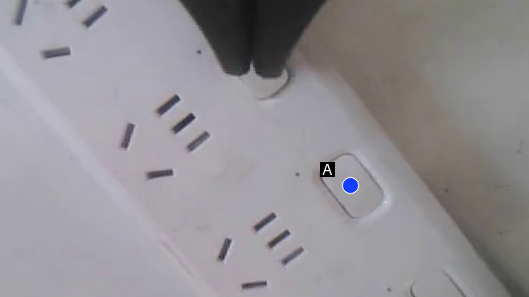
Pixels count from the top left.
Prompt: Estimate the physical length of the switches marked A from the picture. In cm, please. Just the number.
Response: 1.8

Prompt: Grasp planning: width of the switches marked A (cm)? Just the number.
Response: 1.2

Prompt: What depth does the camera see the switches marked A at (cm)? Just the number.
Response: 14.1

